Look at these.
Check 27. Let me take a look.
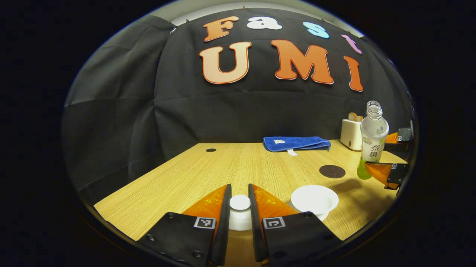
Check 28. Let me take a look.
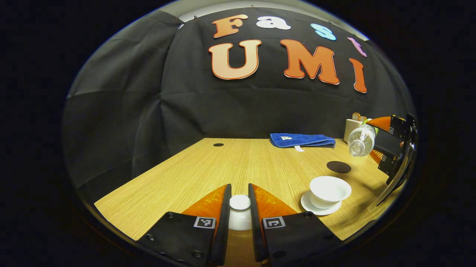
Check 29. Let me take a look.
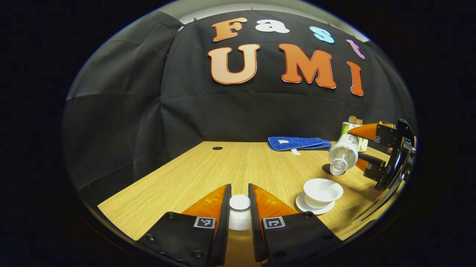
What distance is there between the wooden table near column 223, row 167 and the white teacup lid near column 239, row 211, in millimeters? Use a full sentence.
A straight line from the wooden table near column 223, row 167 to the white teacup lid near column 239, row 211 would be 327 mm long.
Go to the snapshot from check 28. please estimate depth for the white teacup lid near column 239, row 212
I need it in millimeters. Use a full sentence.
The estimated depth of the white teacup lid near column 239, row 212 from the camera is 92 mm.
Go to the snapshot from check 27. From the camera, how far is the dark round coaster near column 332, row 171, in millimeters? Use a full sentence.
The image puts the dark round coaster near column 332, row 171 at a depth of 292 mm.
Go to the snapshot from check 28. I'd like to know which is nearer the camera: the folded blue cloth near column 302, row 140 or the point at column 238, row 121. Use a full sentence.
From the camera's viewpoint, the closer of the folded blue cloth near column 302, row 140 and the point at column 238, row 121 is the folded blue cloth near column 302, row 140.
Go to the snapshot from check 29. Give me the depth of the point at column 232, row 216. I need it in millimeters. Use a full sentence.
Relative to the camera, the point at column 232, row 216 sits at a depth of 87 mm.
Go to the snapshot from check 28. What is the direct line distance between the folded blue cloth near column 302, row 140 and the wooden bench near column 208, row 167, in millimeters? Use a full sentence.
The direct distance between the folded blue cloth near column 302, row 140 and the wooden bench near column 208, row 167 works out to 483 mm.
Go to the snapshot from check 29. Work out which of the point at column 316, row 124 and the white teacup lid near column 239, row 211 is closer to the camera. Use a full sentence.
Measured from the camera, the closer of the point at column 316, row 124 and the white teacup lid near column 239, row 211 is the white teacup lid near column 239, row 211.
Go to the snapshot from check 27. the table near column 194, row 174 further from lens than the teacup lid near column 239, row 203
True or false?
True
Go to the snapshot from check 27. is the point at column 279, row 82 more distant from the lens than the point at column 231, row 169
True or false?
True
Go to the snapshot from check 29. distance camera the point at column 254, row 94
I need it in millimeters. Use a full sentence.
From where the picture was taken, the point at column 254, row 94 is about 635 mm away.
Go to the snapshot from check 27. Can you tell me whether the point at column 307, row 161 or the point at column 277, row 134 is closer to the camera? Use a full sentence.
Between the point at column 277, row 134 and the point at column 307, row 161, the nearer to the camera turns out to be the point at column 307, row 161.
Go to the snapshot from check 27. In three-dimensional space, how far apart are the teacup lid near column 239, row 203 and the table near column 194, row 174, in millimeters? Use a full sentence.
Measured in 3D, the distance from the teacup lid near column 239, row 203 to the table near column 194, row 174 is 305 mm.
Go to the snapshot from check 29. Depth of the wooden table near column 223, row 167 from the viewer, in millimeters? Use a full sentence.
The scene depth at the wooden table near column 223, row 167 is 412 mm.
